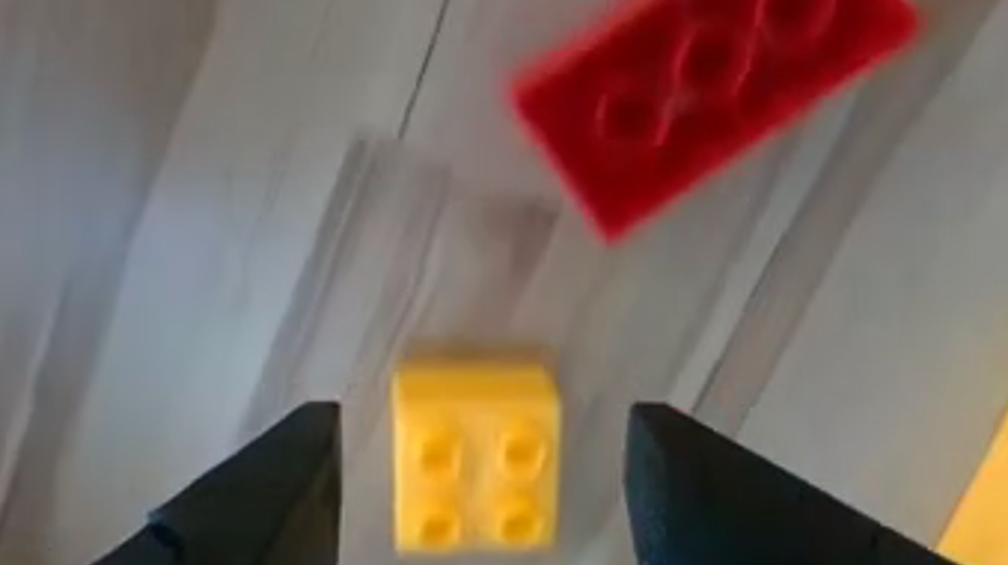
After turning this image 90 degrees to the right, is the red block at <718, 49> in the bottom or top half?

Bottom

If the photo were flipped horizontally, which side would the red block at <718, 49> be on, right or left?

Left

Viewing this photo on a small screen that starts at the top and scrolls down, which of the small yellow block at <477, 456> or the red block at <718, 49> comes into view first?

The red block

